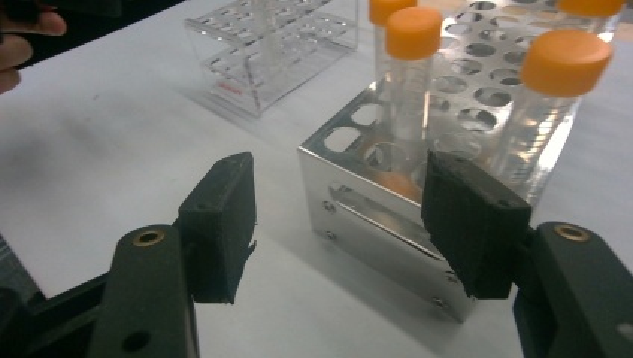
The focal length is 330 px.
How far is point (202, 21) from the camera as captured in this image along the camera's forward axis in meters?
0.291

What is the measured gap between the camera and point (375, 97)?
181 millimetres

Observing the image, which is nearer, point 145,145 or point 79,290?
point 79,290

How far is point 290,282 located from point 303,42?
0.741ft

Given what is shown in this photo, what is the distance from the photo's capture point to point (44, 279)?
0.677ft

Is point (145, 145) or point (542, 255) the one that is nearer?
point (542, 255)

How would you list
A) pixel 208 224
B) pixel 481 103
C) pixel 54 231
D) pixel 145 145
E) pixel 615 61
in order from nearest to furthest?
pixel 208 224, pixel 481 103, pixel 54 231, pixel 145 145, pixel 615 61

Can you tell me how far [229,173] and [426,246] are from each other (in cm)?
9.9

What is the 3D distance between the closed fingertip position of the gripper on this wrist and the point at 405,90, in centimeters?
5.9

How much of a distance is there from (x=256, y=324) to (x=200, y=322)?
0.031 meters

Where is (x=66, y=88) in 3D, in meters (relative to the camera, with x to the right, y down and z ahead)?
(-0.285, -0.105, 0.368)

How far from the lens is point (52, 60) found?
1.373ft

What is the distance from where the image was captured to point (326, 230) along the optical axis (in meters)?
0.199

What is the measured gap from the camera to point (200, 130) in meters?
0.296

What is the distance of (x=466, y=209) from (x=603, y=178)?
0.212 m

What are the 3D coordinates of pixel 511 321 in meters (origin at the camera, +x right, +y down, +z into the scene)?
(0.101, 0.073, 0.166)

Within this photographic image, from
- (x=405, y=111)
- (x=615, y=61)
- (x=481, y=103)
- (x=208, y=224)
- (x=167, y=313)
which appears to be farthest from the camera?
(x=615, y=61)

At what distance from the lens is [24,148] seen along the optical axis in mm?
300

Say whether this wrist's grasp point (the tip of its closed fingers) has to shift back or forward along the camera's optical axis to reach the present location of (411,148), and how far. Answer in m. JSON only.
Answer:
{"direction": "forward", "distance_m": 0.039}

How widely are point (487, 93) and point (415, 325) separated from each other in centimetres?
13.0

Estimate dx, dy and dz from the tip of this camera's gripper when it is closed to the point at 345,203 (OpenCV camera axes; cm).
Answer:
(0.6, 0.4, 5.4)

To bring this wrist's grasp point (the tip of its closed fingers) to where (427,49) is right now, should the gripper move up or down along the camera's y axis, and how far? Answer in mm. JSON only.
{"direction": "up", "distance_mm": 56}

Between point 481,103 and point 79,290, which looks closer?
point 79,290

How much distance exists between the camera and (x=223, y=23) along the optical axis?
284 mm

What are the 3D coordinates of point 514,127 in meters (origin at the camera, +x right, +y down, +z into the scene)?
(0.074, -0.020, 0.120)

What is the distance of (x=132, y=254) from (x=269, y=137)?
22.0 cm

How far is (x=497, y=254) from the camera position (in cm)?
7.6
